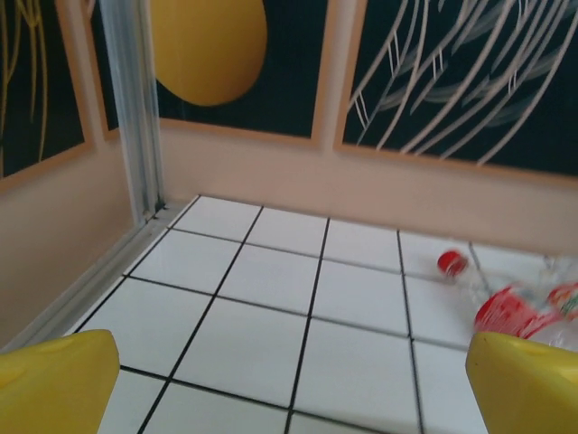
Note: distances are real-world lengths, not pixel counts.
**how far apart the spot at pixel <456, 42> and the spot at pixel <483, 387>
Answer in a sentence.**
The spot at pixel <456, 42> and the spot at pixel <483, 387> sit about 41.2 cm from each other.

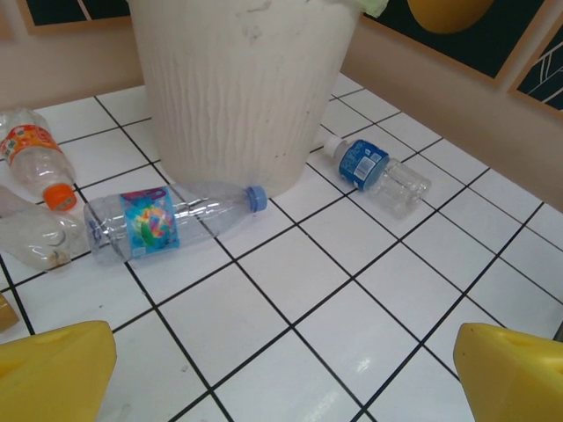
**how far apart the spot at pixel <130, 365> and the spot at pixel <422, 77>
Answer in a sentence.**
The spot at pixel <130, 365> and the spot at pixel <422, 77> sit about 72.0 cm from each other.

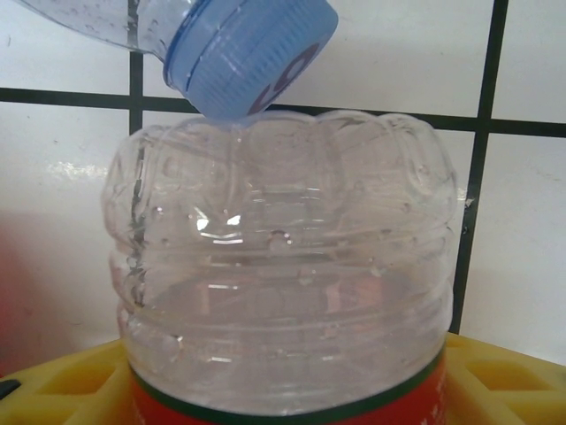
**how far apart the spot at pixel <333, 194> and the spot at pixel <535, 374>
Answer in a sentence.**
The spot at pixel <333, 194> and the spot at pixel <535, 374> sit about 5.9 cm from each other.

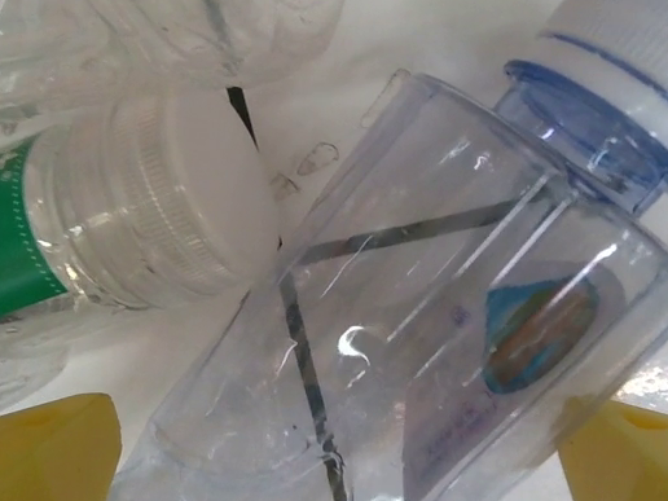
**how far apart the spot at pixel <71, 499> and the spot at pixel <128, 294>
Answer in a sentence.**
The spot at pixel <71, 499> and the spot at pixel <128, 294> sit about 3.3 cm from each other.

